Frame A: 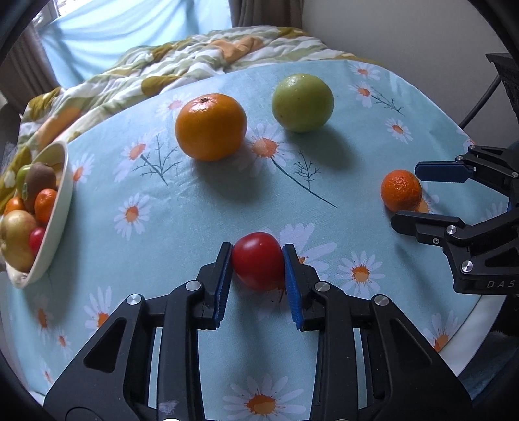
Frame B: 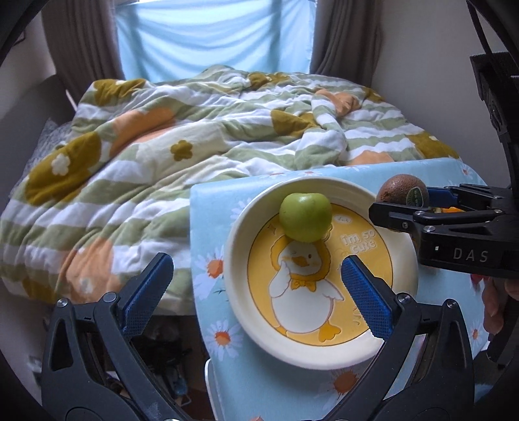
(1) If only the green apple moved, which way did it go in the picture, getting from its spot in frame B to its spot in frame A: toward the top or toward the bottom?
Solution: toward the top
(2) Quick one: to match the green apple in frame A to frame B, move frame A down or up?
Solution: down
